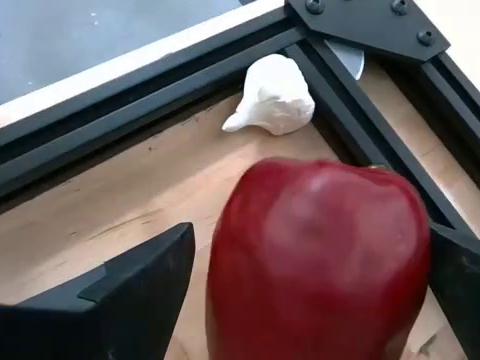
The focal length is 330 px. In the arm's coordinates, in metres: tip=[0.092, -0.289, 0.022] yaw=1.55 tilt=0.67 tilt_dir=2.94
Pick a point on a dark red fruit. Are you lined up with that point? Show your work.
Dark red fruit: pixel (317, 270)
Where the gripper would land if lowered vertically: (315, 236)
Error right in the picture ≈ -0.005 m
Error up in the picture ≈ -0.011 m
Picture right, in the arm's axes = (cos(yaw), sin(yaw)) = (cos(1.55), sin(1.55)) = (0.021, 1.000)
Picture up, in the arm's axes = (-sin(yaw), cos(yaw)) = (-1.000, 0.021)
Move = error right × picture right + error up × picture up = -0.005 × (0.021, 1.000) + (-0.011) × (-1.000, 0.021) = (0.011, -0.005) m
Target = tip + move = (0.092, -0.289) + (0.011, -0.005) = (0.103, -0.294) m
Length of the move = √(0.011² + (-0.005)²) = 0.012 m
Lined up (within 0.02 m)? 0.012 < 0.02, so yes
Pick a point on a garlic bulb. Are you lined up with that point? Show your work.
Garlic bulb: pixel (271, 95)
Where the gripper would land if lowered vertically: (315, 236)
Error right in the picture ≈ -0.014 m
Error up in the picture ≈ 0.060 m
Picture right, in the arm's axes = (cos(yaw), sin(yaw)) = (cos(1.55), sin(1.55)) = (0.021, 1.000)
Picture up, in the arm's axes = (-sin(yaw), cos(yaw)) = (-1.000, 0.021)
Move = error right × picture right + error up × picture up = -0.014 × (0.021, 1.000) + 0.060 × (-1.000, 0.021) = (-0.060, -0.013) m
Target = tip + move = (0.092, -0.289) + (-0.060, -0.013) = (0.032, -0.302) m
Length of the move = √((-0.060)² + (-0.013)²) = 0.061 m
Lined up (within 0.02 m)? 0.061 ≥ 0.02, so no
